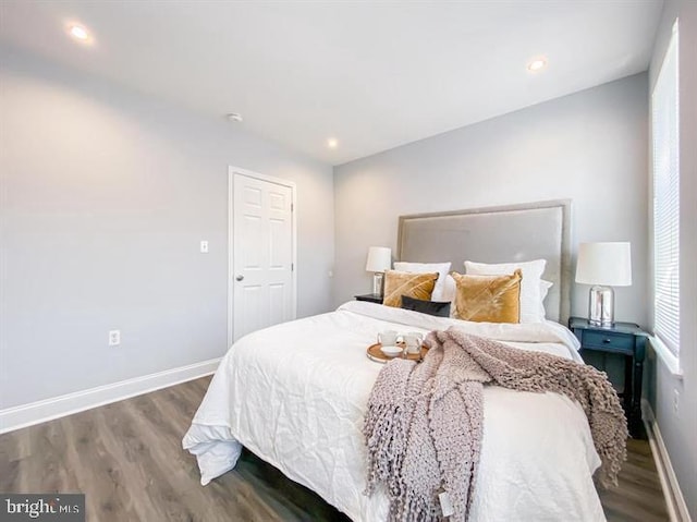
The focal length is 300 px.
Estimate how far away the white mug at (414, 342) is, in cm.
147.5
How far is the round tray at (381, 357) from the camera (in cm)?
142.2
